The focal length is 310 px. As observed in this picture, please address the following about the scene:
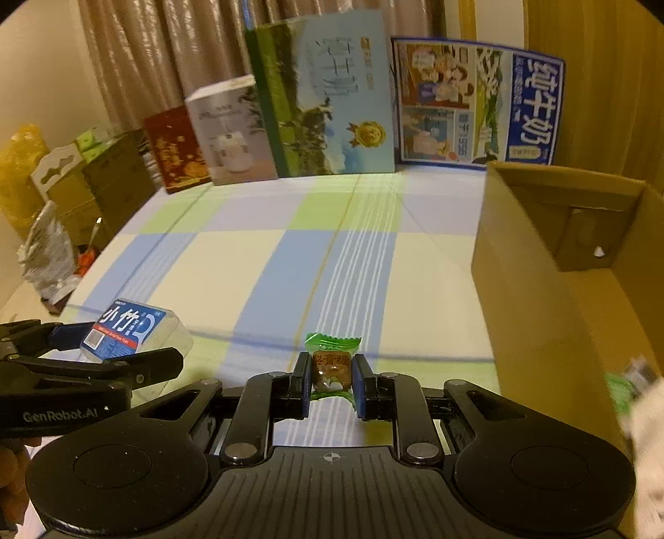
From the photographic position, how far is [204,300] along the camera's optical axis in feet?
1.099

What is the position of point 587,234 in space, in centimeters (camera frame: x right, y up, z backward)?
(27.3, 5.6, -24.4)

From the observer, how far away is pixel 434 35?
88.7 centimetres

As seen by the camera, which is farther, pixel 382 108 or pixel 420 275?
pixel 382 108

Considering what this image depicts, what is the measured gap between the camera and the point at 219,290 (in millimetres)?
344

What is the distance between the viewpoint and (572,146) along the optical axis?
0.445 m

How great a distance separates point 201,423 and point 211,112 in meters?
0.508

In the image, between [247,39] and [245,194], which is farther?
[245,194]

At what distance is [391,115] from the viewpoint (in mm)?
405

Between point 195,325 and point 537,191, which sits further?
point 195,325

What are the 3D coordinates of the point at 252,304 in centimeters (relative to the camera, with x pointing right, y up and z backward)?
(-8.4, -1.9, -32.0)

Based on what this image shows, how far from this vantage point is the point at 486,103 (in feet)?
1.227

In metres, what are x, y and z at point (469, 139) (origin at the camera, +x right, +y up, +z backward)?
(0.224, 0.238, -0.427)

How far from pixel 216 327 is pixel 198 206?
0.937 ft

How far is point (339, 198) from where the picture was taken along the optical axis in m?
0.442

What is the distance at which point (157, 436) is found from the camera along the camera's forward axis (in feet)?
0.181

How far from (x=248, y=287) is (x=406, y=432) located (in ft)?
0.982

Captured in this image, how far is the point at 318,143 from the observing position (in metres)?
0.455

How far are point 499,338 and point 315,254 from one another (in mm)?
222

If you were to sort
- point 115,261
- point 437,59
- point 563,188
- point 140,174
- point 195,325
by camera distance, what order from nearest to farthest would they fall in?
point 563,188 → point 195,325 → point 437,59 → point 115,261 → point 140,174

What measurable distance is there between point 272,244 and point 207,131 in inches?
10.24

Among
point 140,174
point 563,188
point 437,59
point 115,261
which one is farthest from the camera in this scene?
point 140,174

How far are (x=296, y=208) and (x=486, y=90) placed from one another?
348 millimetres
